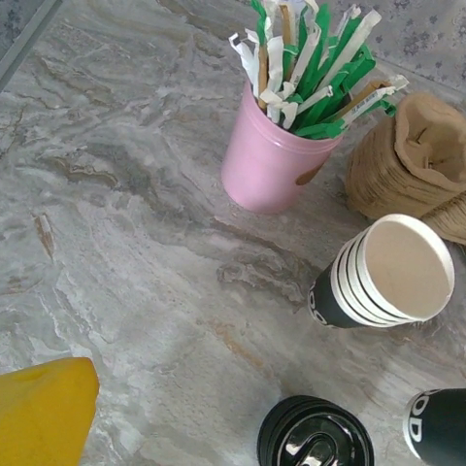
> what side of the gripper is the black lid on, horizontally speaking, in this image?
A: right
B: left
A
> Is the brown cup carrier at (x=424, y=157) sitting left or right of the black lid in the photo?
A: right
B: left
A
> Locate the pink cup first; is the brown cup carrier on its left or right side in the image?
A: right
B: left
A
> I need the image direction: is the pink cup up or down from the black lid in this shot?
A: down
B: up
B
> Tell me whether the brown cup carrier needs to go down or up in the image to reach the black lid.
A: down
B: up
A
